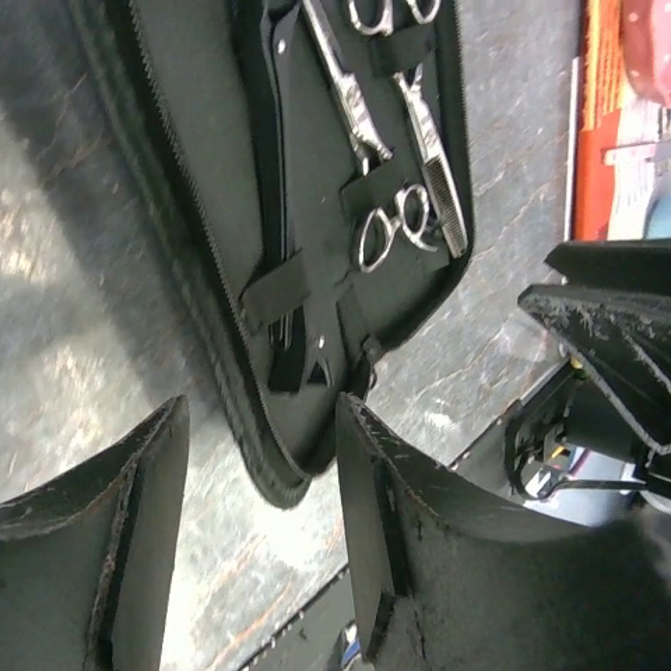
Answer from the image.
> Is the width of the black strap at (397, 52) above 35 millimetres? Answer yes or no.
No.
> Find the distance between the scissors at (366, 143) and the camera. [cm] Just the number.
24.3
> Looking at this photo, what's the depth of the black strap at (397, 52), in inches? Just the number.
9.2
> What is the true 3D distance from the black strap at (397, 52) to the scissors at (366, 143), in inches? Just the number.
1.5
